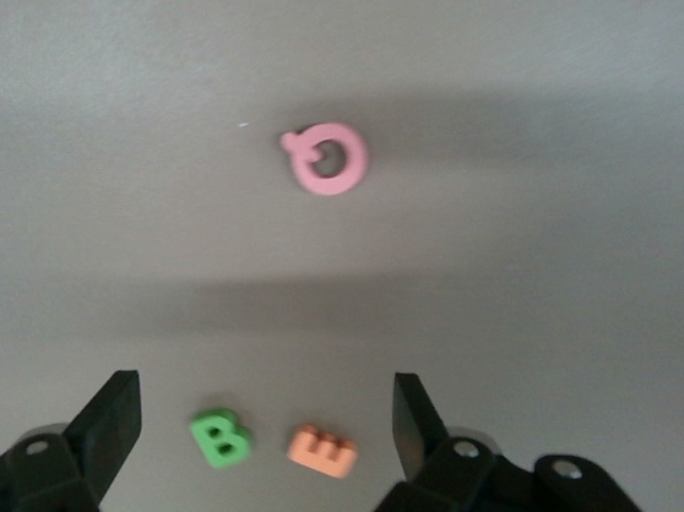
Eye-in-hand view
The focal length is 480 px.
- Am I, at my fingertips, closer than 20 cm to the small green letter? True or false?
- True
